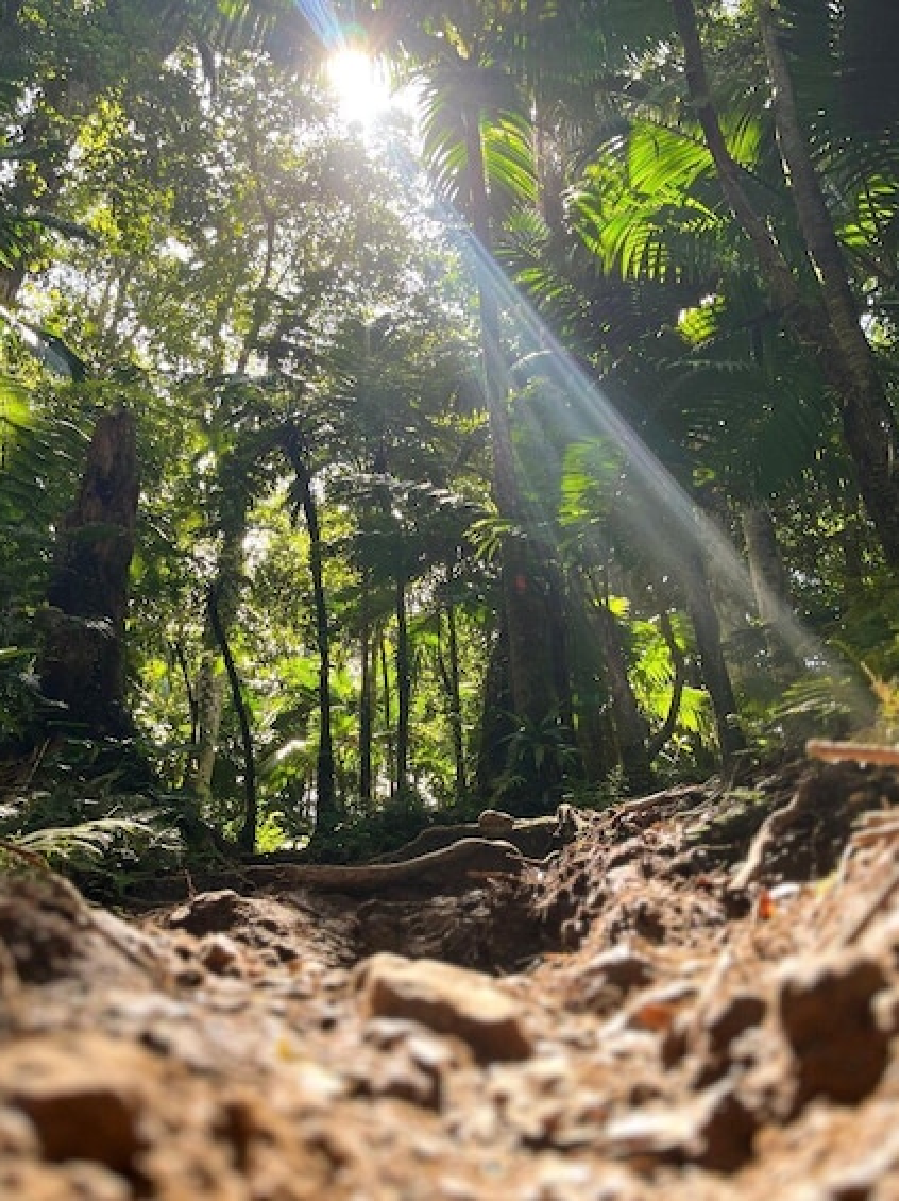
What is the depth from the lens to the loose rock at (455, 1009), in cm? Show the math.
Opposite edges: (358, 972), (532, 1044)
Physical size across the line of sight ≈ 31.8 cm
Size in the image = sqrt((532 - 358)^2 + (1044 - 972)^2) = 188 px
Focal length ≈ 950 px
Distance = focal length * physical size / size in the image = 950 * 31.8 / 188 = 160.7 cm
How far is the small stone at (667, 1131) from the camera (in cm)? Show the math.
Opposite edges: (604, 1152), (745, 1103)
Physical size across the line of sight ≈ 18.1 cm
Size in the image = sqrt((745 - 604)^2 + (1152 - 1103)^2) = 149 px
Distance = focal length * physical size / size in the image = 950 * 18.1 / 149 = 115.4 cm
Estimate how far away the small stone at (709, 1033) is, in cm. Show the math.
Opposite edges: (760, 995), (691, 1085)
Physical size across the line of sight ≈ 15.7 cm
Size in the image = sqrt((760 - 691)^2 + (1085 - 995)^2) = 113 px
Distance = focal length * physical size / size in the image = 950 * 15.7 / 113 = 132.0 cm
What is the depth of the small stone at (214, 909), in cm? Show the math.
Opposite edges: (165, 922), (251, 907)
Physical size across the line of sight ≈ 26.8 cm
Size in the image = sqrt((251 - 165)^2 + (922 - 907)^2) = 87 px
Distance = focal length * physical size / size in the image = 950 * 26.8 / 87 = 292.6 cm
